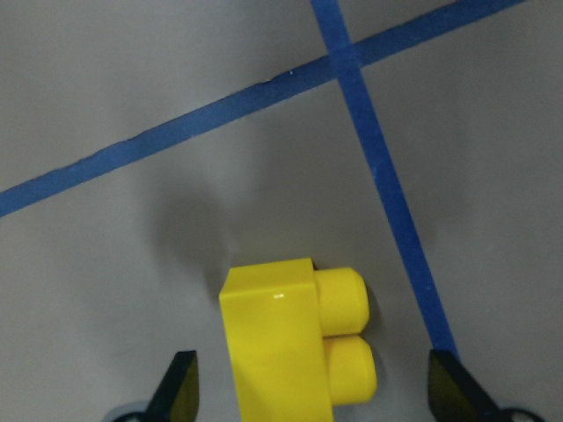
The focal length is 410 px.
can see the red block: No.
